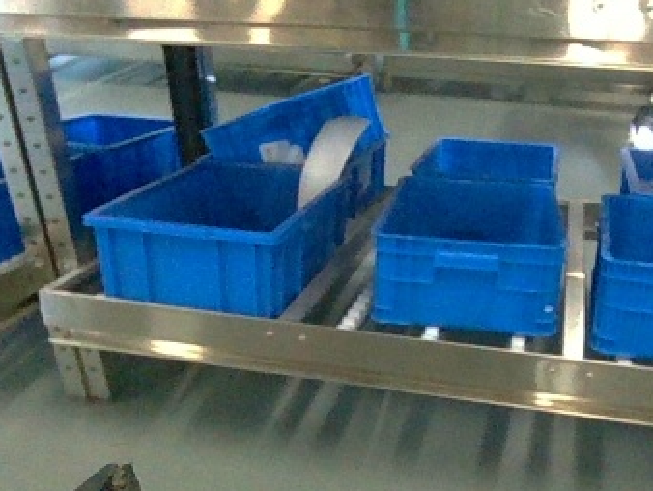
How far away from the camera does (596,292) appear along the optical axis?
119.2cm

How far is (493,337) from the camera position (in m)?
1.290

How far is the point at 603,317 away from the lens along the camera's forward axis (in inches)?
46.20

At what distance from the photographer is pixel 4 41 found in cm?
128.1

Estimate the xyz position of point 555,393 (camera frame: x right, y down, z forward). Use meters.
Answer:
(0.351, 0.227, 1.154)

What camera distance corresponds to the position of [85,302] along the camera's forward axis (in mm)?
1341

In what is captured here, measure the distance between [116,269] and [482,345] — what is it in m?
0.616

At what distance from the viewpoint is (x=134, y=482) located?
0.101 meters

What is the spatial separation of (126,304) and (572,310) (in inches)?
29.79

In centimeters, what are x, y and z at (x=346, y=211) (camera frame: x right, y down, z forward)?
(4.5, -6.9, 166.6)

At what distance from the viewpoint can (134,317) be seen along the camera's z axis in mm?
1322

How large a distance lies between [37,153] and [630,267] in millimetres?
1000

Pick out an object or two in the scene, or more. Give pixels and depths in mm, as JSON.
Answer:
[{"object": "shelf", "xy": [522, 379], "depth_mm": 1163}]

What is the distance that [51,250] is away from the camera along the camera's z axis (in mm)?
1454

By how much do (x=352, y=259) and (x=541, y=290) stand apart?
433mm
